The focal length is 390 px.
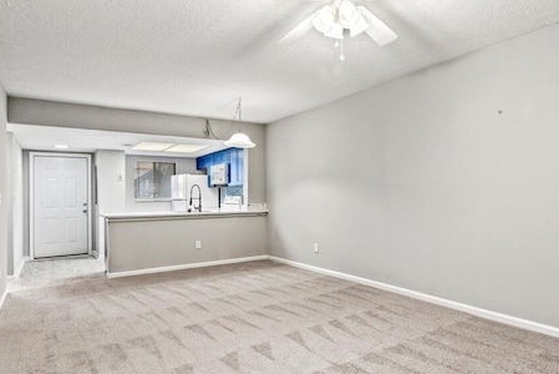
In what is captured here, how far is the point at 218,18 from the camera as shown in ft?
9.30

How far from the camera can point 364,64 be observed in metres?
3.78

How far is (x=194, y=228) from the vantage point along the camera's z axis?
6.09 m

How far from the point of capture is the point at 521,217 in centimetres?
301

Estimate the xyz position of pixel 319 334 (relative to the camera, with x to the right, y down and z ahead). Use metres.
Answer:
(0.32, 1.16, 3.03)

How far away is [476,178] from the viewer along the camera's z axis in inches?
132

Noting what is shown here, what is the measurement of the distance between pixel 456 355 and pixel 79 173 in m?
7.50

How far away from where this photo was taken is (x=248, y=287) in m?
4.65

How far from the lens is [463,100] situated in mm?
3461

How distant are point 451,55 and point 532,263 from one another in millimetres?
1948

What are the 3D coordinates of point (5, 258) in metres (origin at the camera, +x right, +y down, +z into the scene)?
(-3.16, 0.83, 4.79)

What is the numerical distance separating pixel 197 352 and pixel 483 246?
251 centimetres

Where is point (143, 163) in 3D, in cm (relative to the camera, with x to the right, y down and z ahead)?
(-321, -55, 957)

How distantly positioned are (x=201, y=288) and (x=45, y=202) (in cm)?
458

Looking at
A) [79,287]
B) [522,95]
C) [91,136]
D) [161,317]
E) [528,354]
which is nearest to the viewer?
[528,354]

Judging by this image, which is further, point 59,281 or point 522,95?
point 59,281

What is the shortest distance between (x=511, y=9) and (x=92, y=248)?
7.93 meters

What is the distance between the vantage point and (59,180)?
7725 millimetres

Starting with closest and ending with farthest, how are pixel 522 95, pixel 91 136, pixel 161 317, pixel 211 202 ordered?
pixel 522 95 → pixel 161 317 → pixel 91 136 → pixel 211 202

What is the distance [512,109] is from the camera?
3072mm

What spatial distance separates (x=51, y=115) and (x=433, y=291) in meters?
5.06

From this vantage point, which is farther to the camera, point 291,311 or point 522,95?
point 291,311

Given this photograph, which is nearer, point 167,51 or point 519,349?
point 519,349
